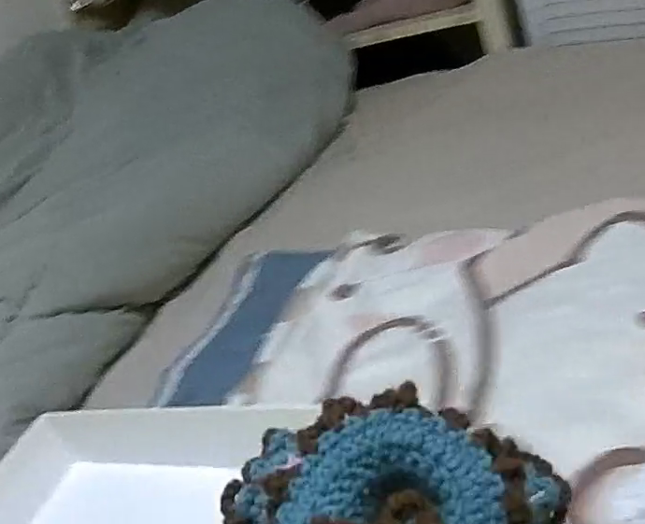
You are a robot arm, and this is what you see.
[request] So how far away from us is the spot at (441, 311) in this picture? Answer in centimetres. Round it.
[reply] 51
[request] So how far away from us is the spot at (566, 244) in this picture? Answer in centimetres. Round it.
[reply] 52
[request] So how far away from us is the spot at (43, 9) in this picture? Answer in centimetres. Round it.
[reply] 128
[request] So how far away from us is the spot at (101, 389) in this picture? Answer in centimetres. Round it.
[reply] 61
